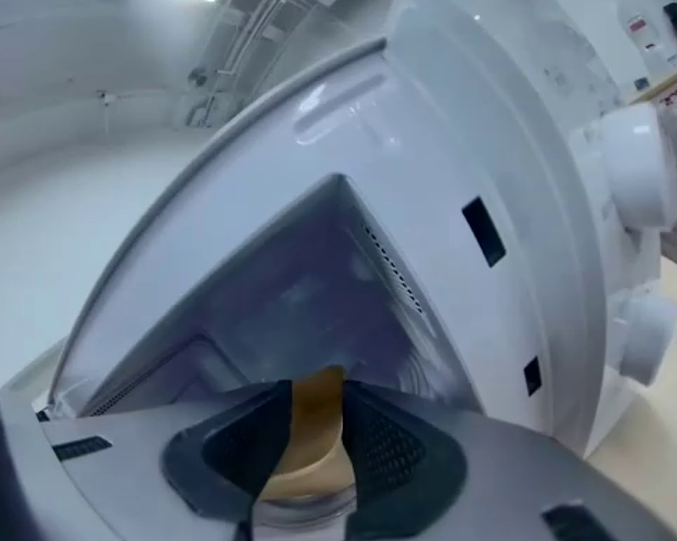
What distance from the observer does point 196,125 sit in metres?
1.912

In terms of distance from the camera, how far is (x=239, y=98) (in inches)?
81.98

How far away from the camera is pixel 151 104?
1.287 meters

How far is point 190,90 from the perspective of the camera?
1.397 meters

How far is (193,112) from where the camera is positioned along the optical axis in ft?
5.724
